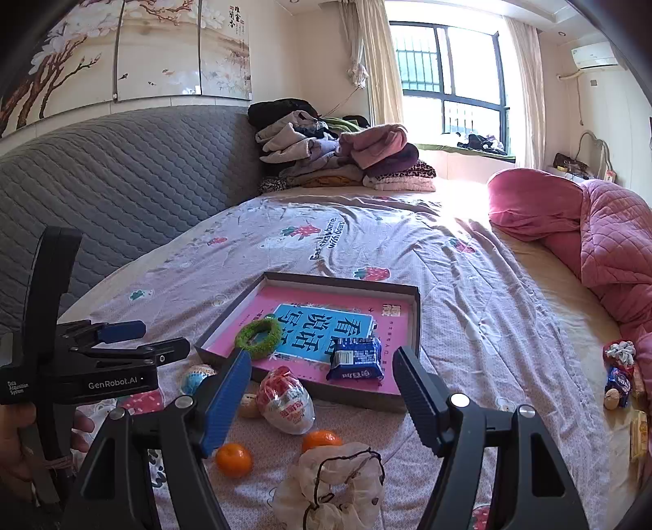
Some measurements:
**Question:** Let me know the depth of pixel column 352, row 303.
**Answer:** 43.3 centimeters

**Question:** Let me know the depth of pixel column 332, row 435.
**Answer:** 21.0 centimeters

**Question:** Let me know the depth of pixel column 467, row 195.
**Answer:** 100.1 centimeters

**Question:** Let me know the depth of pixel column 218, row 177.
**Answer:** 107.3 centimeters

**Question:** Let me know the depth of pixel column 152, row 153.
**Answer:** 70.0 centimeters

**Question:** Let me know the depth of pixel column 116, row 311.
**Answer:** 42.7 centimeters

